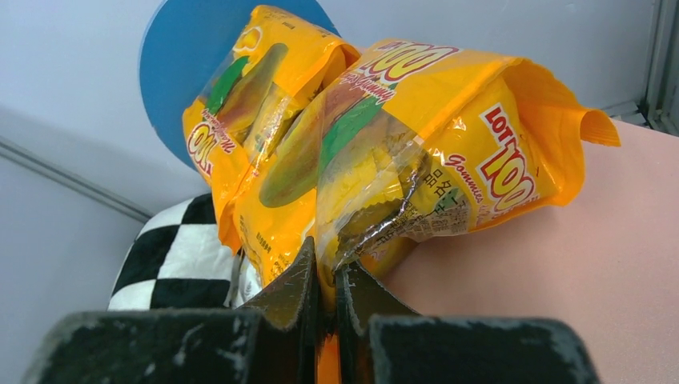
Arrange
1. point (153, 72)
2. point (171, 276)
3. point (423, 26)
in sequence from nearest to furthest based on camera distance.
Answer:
1. point (153, 72)
2. point (423, 26)
3. point (171, 276)

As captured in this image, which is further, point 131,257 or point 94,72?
point 131,257

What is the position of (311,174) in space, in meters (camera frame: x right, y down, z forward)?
(-0.013, -0.009, 0.156)

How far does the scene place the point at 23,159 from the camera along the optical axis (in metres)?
0.790

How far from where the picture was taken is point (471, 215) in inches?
5.25

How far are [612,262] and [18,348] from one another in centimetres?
102.0

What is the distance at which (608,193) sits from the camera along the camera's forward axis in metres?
0.160

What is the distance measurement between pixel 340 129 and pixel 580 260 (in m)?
0.121

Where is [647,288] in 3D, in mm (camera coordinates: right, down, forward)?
(122, 37, 136)

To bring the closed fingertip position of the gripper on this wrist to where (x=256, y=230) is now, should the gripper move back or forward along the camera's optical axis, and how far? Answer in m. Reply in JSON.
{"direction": "forward", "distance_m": 0.022}

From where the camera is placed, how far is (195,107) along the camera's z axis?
0.290m

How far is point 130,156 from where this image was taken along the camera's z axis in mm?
812

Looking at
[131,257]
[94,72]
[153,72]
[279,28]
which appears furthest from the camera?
[131,257]

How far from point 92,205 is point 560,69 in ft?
3.615

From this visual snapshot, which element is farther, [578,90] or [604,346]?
[578,90]

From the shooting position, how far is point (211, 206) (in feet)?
2.769

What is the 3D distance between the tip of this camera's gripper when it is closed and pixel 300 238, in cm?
1.3

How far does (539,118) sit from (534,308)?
0.272ft

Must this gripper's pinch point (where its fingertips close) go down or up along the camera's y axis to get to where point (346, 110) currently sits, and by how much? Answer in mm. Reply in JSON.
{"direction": "up", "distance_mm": 55}

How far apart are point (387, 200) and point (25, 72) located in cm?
80.3

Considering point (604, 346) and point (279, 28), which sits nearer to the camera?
point (604, 346)

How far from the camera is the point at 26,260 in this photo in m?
0.762

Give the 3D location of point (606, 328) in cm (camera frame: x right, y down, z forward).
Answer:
(10.6, 5.3, 13.6)

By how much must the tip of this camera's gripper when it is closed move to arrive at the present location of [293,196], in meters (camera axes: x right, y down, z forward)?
(-0.018, -0.019, 0.012)

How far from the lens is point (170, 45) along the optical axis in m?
0.276

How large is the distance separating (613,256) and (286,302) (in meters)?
0.146

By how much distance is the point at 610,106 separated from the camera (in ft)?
2.002
